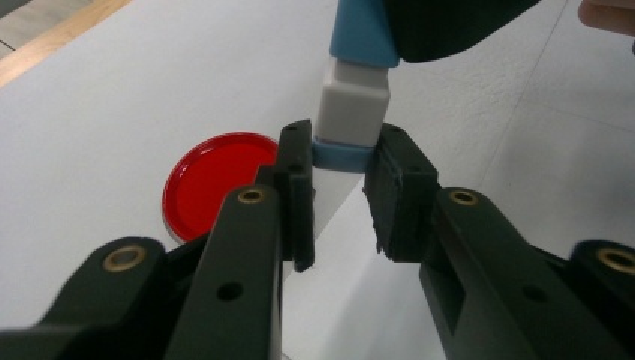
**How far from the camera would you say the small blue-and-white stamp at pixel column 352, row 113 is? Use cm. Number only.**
9.3

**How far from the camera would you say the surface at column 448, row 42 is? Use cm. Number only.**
8.1

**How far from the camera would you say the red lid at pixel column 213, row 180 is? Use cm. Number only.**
19.0

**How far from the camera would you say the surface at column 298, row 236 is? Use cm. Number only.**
8.6

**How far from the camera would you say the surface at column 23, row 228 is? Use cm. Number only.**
20.3

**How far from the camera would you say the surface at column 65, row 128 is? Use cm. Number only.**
25.1

